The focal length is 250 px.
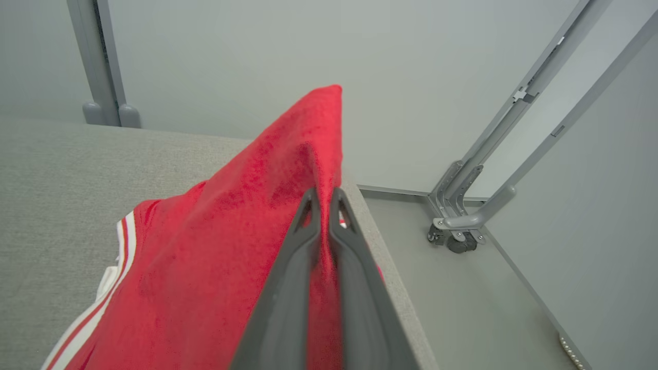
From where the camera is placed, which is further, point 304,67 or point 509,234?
point 509,234

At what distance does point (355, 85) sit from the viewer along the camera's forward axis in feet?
2.030

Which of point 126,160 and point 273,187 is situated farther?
point 126,160

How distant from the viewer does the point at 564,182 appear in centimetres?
58.7

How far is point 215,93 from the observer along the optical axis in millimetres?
581

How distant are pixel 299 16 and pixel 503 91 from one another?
57.6 centimetres

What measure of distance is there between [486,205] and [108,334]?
0.854m

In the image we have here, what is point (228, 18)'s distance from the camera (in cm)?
49.1

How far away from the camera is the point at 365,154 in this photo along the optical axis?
0.757 meters

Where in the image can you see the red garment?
(220, 242)

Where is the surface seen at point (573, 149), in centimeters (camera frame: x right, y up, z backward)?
(59.0, 7.9, -58.1)

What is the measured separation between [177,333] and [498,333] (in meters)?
0.741

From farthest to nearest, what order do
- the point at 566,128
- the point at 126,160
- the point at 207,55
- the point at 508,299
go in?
1. the point at 508,299
2. the point at 566,128
3. the point at 207,55
4. the point at 126,160

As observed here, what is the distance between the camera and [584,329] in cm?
50.5

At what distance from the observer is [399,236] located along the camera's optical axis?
0.747 metres

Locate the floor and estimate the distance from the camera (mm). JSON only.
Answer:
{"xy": [462, 309], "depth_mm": 616}

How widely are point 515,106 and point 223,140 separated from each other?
789 mm

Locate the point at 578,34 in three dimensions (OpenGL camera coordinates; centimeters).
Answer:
(62.1, 36.5, -58.4)

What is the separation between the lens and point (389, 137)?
730 mm
